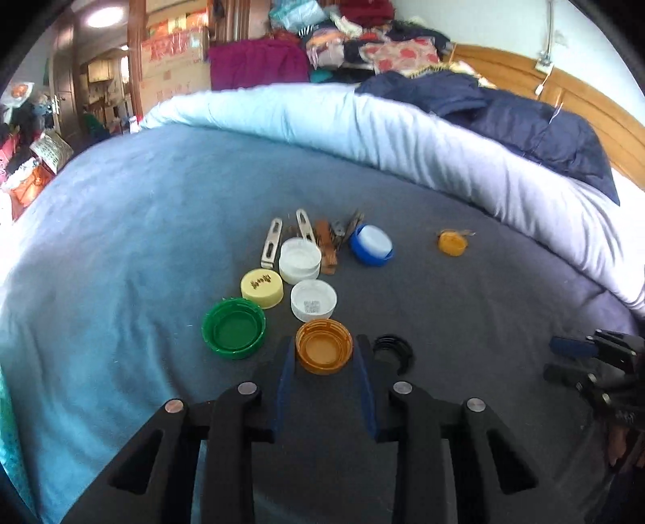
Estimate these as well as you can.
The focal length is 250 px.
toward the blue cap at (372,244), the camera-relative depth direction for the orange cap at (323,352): farther
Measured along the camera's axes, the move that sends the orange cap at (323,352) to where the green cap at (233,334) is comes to 5 cm left, 0 cm up and 2 cm forward.
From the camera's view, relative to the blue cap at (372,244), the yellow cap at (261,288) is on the left.
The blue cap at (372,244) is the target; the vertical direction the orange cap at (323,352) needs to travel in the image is up.
